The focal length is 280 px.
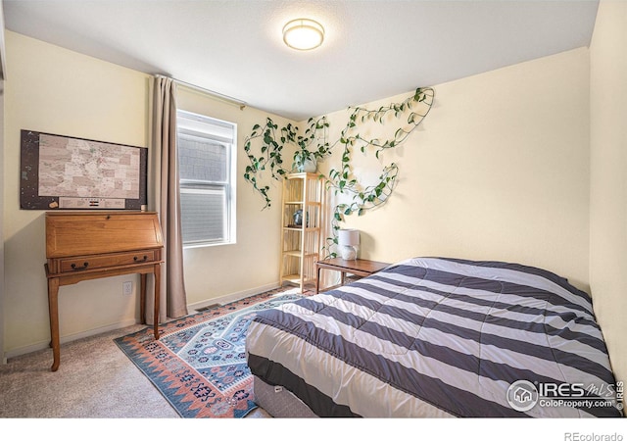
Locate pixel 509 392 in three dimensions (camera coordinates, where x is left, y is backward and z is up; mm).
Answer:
(-648, -927, -567)

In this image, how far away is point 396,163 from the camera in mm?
3150

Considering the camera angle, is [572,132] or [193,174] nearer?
[572,132]

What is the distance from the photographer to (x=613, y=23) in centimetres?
127

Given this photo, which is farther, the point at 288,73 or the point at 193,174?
the point at 193,174

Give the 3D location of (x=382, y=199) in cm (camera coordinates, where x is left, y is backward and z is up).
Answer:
(-80, -327, 24)

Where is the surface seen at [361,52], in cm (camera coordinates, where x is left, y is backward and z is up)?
(-39, -224, 134)

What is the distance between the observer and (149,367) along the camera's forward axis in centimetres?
196

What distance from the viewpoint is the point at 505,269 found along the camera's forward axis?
2.23m

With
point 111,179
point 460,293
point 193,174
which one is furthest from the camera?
point 193,174

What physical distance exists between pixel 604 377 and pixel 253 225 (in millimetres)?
3266

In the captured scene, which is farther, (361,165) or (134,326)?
(361,165)

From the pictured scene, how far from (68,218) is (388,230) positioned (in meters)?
2.90

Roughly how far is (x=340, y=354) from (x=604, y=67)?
2.01 m

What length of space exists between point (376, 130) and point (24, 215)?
331 cm

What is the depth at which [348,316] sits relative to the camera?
1.56 metres

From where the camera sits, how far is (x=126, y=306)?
8.63ft

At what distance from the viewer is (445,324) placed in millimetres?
1462

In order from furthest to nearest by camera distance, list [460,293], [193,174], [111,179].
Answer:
[193,174] > [111,179] > [460,293]

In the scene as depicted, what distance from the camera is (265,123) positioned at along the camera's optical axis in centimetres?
372

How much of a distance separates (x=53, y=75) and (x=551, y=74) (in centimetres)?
393

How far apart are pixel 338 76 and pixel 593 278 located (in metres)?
2.53

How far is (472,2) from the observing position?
5.49 feet
